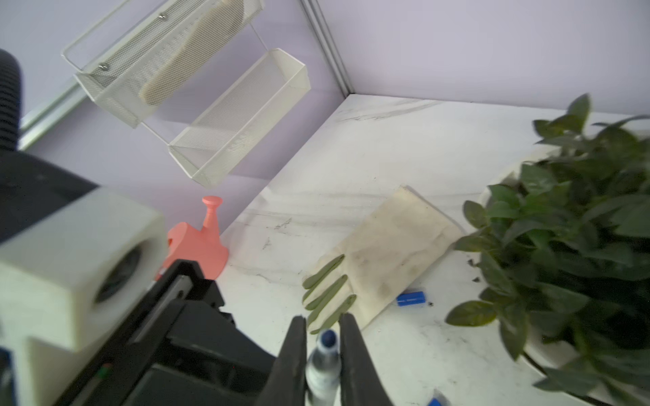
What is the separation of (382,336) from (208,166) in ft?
1.325

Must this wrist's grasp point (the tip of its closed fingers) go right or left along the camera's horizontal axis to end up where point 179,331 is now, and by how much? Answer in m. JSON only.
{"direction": "left", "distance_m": 0.066}

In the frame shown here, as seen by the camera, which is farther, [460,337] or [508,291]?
[460,337]

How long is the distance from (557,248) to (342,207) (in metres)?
0.341

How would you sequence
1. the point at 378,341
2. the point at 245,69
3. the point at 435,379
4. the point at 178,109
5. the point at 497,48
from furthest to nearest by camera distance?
1. the point at 245,69
2. the point at 178,109
3. the point at 497,48
4. the point at 378,341
5. the point at 435,379

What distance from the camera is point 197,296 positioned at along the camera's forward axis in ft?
0.468

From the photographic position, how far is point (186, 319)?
0.112m

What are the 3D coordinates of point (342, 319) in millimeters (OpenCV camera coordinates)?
(8, 44, 88)

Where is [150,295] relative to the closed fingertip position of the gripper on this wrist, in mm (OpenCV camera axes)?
(-91, -1, 28)

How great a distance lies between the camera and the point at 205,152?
0.547 metres

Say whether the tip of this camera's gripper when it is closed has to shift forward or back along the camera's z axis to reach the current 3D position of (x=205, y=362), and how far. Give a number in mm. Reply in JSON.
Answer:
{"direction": "forward", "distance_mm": 19}

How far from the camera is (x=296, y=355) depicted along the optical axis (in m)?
0.071

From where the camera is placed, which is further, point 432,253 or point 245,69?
point 245,69

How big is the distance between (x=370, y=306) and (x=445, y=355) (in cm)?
9.3

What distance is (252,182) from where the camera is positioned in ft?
2.216

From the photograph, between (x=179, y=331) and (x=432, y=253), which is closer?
(x=179, y=331)

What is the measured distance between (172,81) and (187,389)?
0.444 m

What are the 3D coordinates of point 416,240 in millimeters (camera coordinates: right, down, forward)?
(139, 59, 331)

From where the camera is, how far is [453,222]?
0.326 meters

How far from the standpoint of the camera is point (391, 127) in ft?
1.706

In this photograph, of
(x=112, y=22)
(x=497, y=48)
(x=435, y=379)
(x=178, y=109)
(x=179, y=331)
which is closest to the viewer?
(x=179, y=331)

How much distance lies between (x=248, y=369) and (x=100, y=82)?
0.554 metres

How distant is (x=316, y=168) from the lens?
22.72 inches

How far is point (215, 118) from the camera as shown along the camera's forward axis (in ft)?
1.773

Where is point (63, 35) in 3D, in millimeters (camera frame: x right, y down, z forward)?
(-437, -257, 385)

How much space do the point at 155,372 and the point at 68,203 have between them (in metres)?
0.075

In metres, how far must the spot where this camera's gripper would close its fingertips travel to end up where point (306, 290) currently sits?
0.312
